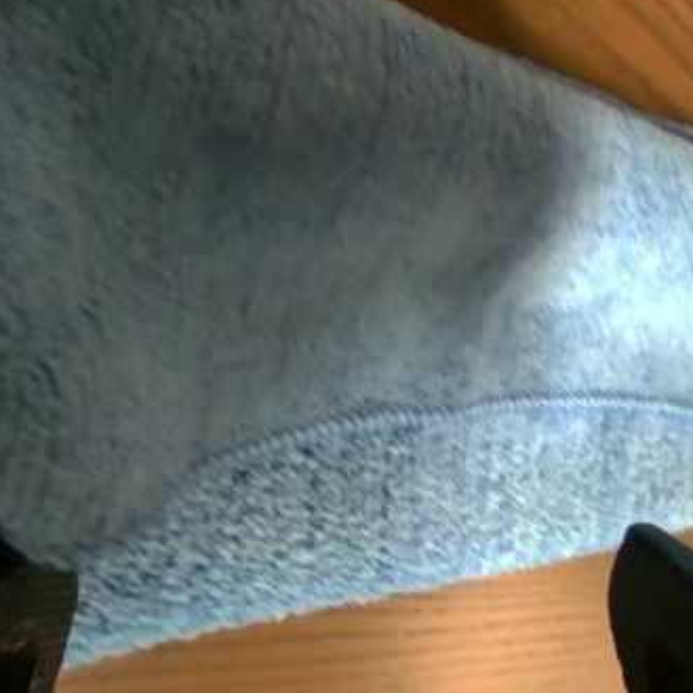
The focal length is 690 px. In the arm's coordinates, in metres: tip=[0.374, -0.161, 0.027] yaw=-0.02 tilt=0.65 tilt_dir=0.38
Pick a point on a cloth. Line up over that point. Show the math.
Cloth: pixel (319, 321)
Where the gripper would land: (267, 505)
Offset right in the picture ≈ 0.008 m
Offset up in the picture ≈ 0.029 m
Picture right, in the arm's axes = (cos(yaw), sin(yaw)) = (cos(-0.02), sin(-0.02)) = (1.000, -0.020)
Picture up, in the arm's axes = (-sin(yaw), cos(yaw)) = (0.020, 1.000)
Move = offset right * picture right + offset up * picture up = 0.008 * (1.000, -0.020) + 0.029 * (0.020, 1.000) = (0.009, 0.029) m
New position = tip + move = (0.374, -0.161) + (0.009, 0.029) = (0.383, -0.132) m
Distance to move = sqrt(0.009^2 + 0.029^2) = 0.030 m
Lined up already (within 0.02 m)? 0.030 >= 0.02, so no
